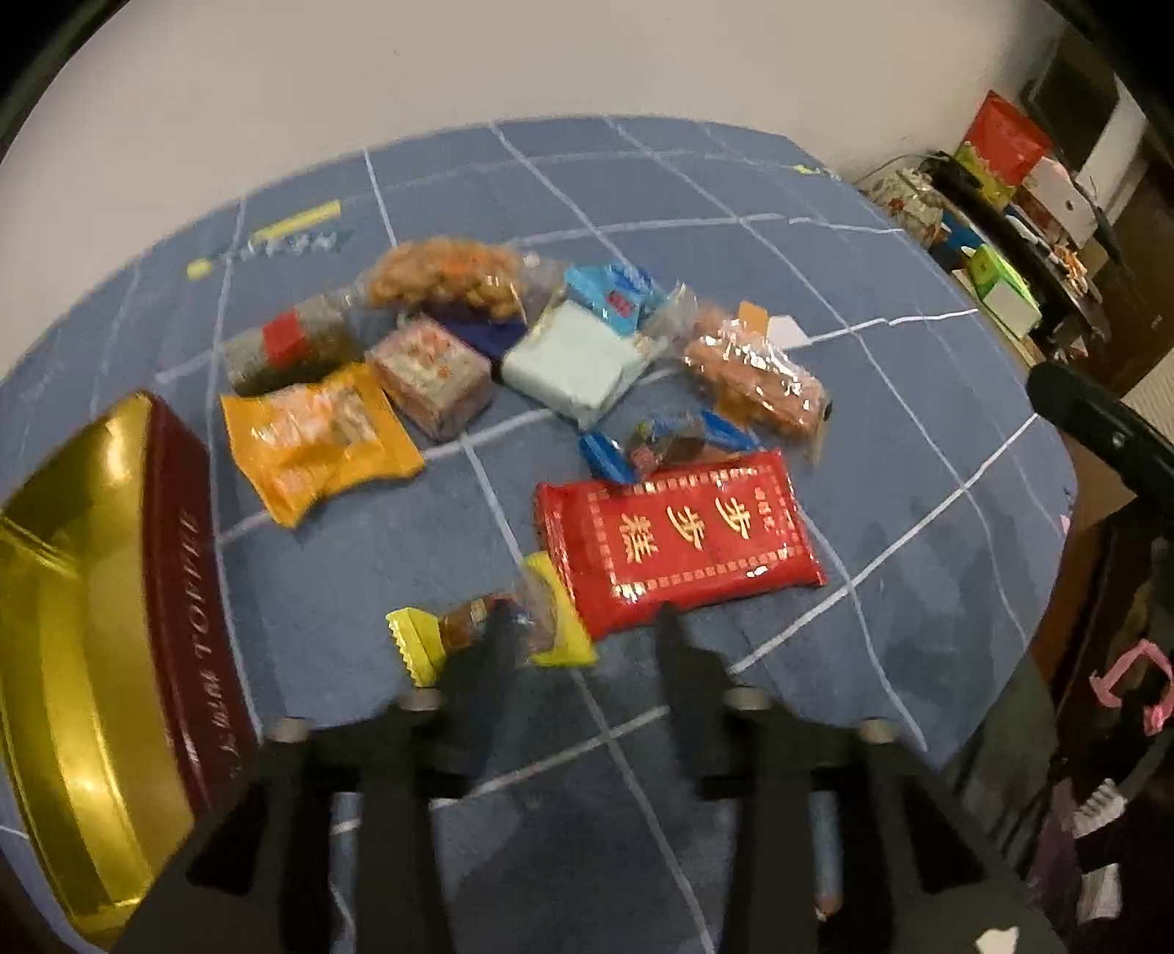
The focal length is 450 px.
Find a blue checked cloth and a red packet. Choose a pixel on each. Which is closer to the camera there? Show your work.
Blue checked cloth: at (935, 498), depth ≈ 19.6 cm
Red packet: at (698, 534), depth ≈ 15.8 cm
Compare the depths: 15.8 < 19.6
Closer to the camera: red packet
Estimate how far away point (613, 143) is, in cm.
32.6
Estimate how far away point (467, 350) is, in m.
0.171
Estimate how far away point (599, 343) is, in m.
0.188
